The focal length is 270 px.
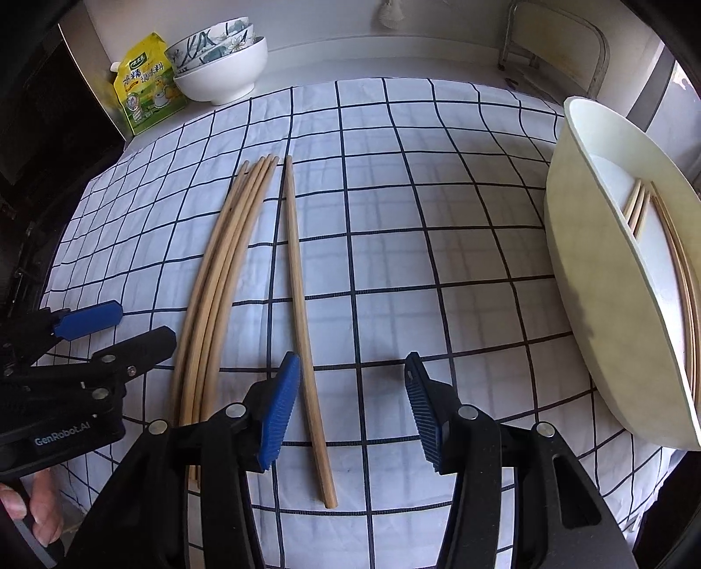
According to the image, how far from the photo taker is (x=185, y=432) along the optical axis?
0.068 m

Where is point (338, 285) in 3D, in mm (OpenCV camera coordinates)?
(-8, -7, 149)

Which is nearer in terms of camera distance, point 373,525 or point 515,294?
point 373,525

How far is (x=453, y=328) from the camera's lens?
13.4 cm

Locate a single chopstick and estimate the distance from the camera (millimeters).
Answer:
(300,307), 144 millimeters

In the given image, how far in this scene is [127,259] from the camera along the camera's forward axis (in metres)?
0.176

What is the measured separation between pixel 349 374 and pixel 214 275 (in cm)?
9.8

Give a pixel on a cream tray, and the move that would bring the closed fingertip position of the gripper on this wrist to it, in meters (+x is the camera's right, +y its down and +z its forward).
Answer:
(583, 280), offset (0.113, -0.045, -0.033)

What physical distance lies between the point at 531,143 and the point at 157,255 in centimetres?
35.5

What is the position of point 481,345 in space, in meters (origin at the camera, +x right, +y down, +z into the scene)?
(0.069, 0.025, 0.130)

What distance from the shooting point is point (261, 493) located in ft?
0.355

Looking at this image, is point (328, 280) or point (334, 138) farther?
point (334, 138)

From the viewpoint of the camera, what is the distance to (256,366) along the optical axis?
135 millimetres

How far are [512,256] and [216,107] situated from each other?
401 millimetres

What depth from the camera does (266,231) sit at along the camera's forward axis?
168mm

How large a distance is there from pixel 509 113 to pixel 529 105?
0.030 metres

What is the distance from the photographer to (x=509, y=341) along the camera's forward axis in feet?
0.420

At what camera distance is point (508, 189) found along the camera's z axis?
0.168 meters

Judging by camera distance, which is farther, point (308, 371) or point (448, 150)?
point (448, 150)
